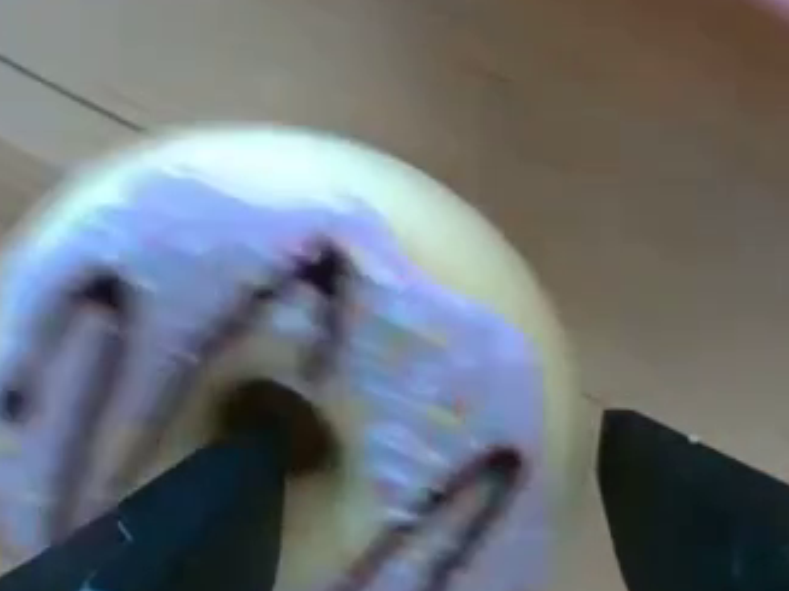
[request] Q: lateral offset of the lilac-frosted donut at column 281, row 411 from the end effector's fingertips. Use a full sentence.
[reply] In the left-right direction, the lilac-frosted donut at column 281, row 411 is displaced from the claw by 2.3 centimetres to the left.
[request] In the tool frame, what's the up-or-down component of the offset to the lilac-frosted donut at column 281, row 411 from the tool axis? Use a full sentence.
[reply] In the wrist camera image, the vertical offset of the lilac-frosted donut at column 281, row 411 from the gripper's pointing line is 1.1 centimetres up.
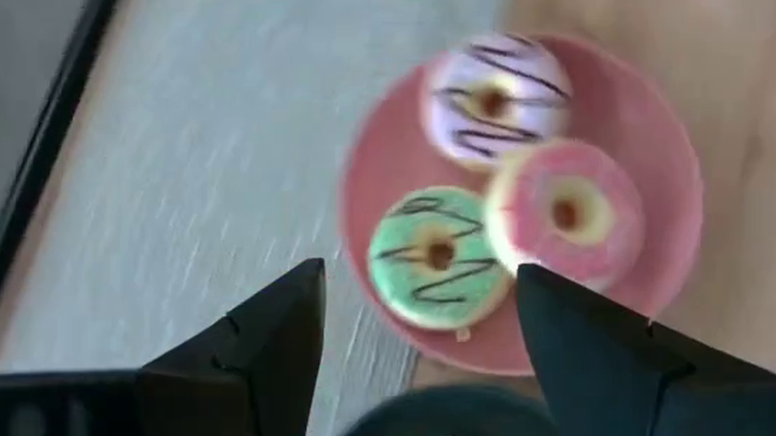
[request] Q: lateral offset of the pink plate at column 659, row 154 from the end effector's fingertips. Use a full sentence.
[reply] In the left-right direction, the pink plate at column 659, row 154 is displaced from the claw by 14.0 centimetres to the right.
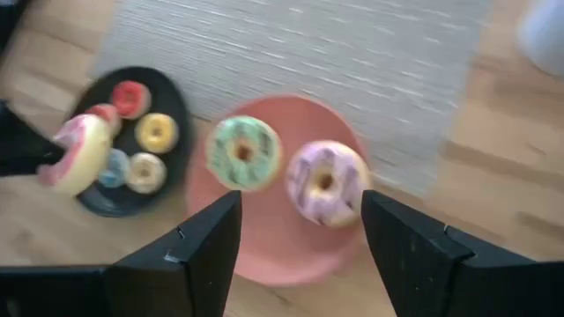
[request] Q: lateral offset of the purple-pink donut at column 325, row 181 from the end effector's fingertips. Use a full sentence.
[reply] In the left-right direction, the purple-pink donut at column 325, row 181 is displaced from the claw by 3.5 centimetres to the right.
